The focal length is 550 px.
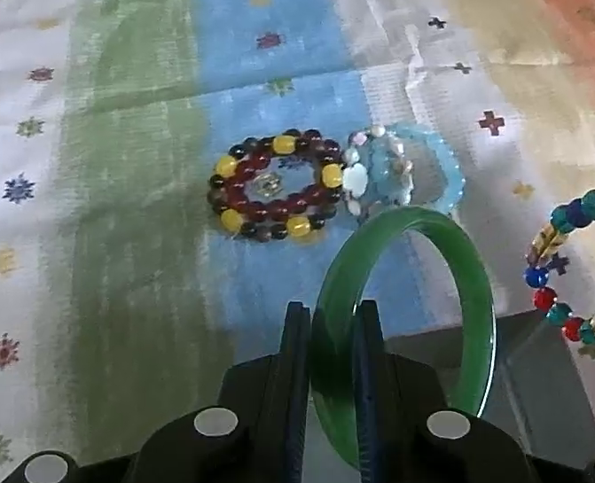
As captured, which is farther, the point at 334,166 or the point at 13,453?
the point at 334,166

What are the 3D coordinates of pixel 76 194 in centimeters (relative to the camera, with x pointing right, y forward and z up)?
(-14.3, 33.1, 2.8)

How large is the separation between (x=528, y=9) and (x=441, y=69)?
0.471 feet

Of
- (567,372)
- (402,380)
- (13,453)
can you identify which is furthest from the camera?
(13,453)

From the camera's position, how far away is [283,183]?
0.341 m

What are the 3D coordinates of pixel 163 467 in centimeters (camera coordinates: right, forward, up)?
(-1.9, 7.2, -3.3)

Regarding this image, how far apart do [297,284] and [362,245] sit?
0.188 metres

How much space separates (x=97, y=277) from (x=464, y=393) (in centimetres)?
23.0

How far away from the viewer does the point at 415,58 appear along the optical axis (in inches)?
15.50

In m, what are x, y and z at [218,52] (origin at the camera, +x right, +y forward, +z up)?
(-0.062, 0.399, 0.144)

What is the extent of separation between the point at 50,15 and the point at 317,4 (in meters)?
0.238

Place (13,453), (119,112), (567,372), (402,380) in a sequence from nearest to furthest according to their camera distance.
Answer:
(402,380), (567,372), (13,453), (119,112)

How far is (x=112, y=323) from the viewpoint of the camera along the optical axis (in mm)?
285

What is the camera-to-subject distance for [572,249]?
0.312 metres

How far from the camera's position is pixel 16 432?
0.807 feet

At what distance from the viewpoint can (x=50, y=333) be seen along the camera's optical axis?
0.278 m

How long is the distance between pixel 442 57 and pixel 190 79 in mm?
195

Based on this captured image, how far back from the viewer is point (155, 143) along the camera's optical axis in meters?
0.356

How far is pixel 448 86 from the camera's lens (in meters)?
0.380

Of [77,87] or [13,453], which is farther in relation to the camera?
[77,87]

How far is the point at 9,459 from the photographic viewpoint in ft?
0.782

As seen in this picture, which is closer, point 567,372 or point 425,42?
point 567,372
